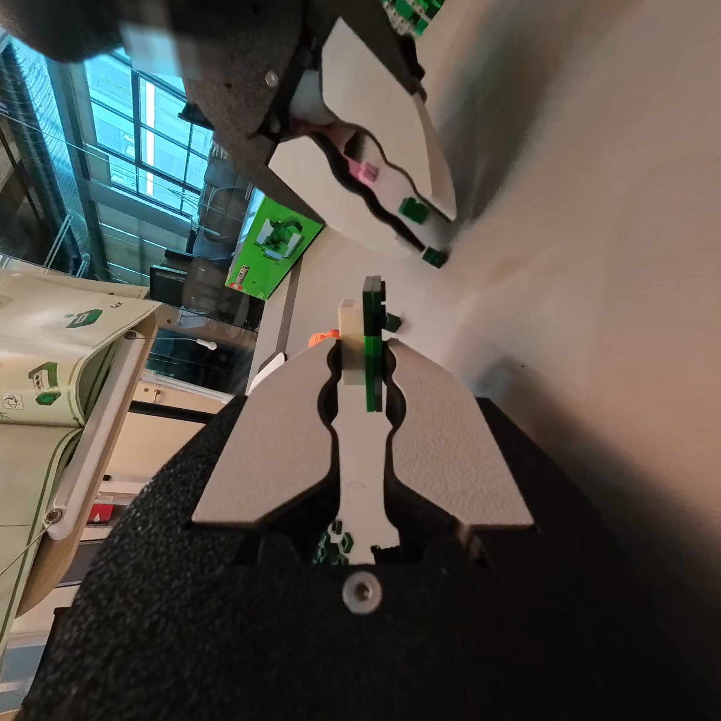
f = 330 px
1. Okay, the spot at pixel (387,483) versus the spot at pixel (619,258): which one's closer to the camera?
The spot at pixel (387,483)
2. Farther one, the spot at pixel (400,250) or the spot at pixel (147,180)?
The spot at pixel (147,180)
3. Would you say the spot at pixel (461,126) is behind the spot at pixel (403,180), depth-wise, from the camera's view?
No
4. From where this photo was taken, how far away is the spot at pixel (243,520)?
62 mm
